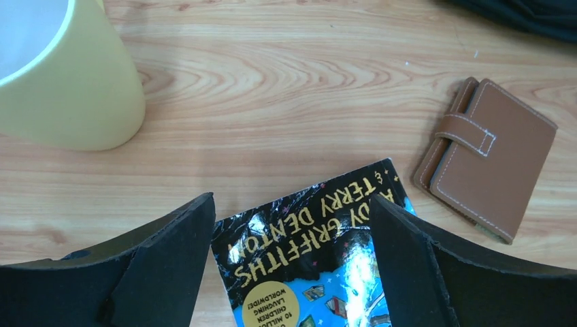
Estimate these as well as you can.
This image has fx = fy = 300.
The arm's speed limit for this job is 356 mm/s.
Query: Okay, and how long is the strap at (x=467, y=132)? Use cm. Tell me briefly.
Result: About 3.9 centimeters.
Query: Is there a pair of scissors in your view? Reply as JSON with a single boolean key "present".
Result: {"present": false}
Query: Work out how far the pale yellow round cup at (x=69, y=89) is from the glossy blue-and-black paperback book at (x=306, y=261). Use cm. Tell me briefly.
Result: Estimated: 14.7 centimeters.
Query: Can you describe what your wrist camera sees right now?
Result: I'm looking down at a light wood-grain surface with a pale cup at the upper left, a brown wallet-like item with a strap on the right, and a glossy book at the bottom. Two black gripper fingers come in from the lower corners, and something dark is partly in view at the upper right.
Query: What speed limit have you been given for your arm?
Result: My arm's speed limit is 356 mm/s.
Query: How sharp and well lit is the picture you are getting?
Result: Fairly clear and evenly lit
